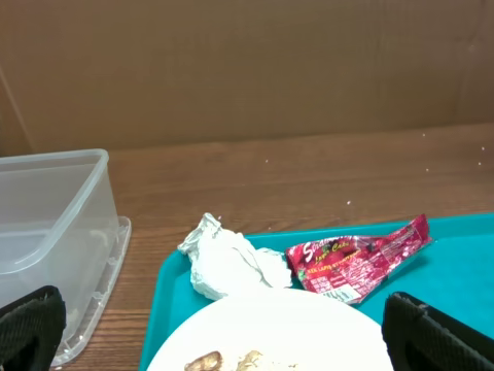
Distance and direction, both horizontal and vertical, from the gripper's aim to the white plate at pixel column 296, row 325? Reply in plain English.
Answer:
5.5 cm to the right and 13.5 cm down in the gripper's own frame.
How far forward of the tool tip is the red wrapper, along the tool axis? Tell me briefly.
Answer:
Estimated 16.9 cm.
Compute the distance along the gripper's forward axis from the finger tips to the white plate. Tell me briefly.
Answer:
About 11.2 cm.
left or right for the red wrapper
Tell me briefly.
Answer:
Should be right.
Which way is the teal tray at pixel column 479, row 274, left or right of the gripper jaws? Tell me briefly.
Answer:
Going by the photo, right.
How far back from the lens is the teal tray? Tell me briefly.
Answer:
Around 29.7 cm.
